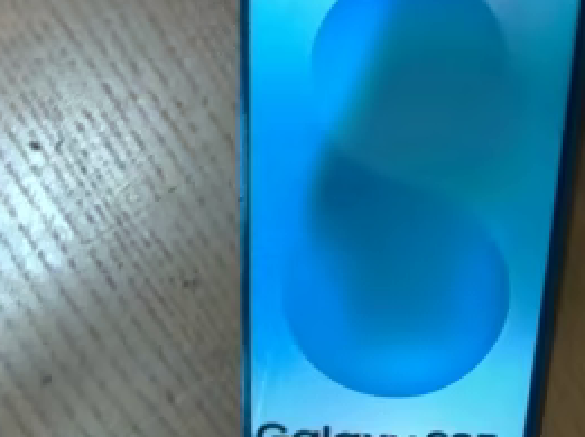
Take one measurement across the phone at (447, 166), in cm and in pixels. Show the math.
Physical size ≈ 7.7 cm
Edges: (240, 166), (570, 166)
Size in pixels = 570 − 240 = 330 px
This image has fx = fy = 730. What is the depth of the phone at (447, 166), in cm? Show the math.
Depth = focal length × physical size ÷ size in pixels = 730 × 7.7 ÷ 330 = 17.0 cm
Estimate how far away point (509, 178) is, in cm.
17.1
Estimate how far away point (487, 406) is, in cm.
18.9
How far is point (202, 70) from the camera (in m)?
0.174
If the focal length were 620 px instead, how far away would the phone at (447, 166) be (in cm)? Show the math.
Depth = focal length × physical size ÷ size in pixels = 620 × 7.7 ÷ 330 = 14.5 cm
